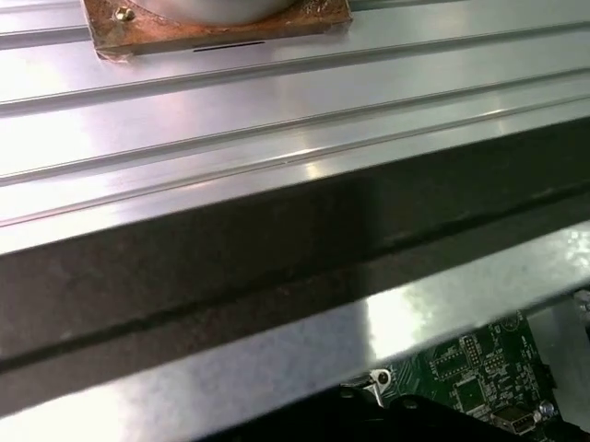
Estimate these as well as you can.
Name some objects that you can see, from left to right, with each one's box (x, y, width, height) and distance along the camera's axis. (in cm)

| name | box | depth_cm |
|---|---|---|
| copper plate | [83, 0, 269, 59] | 20.4 |
| green circuit board | [384, 313, 171, 109] | 19.8 |

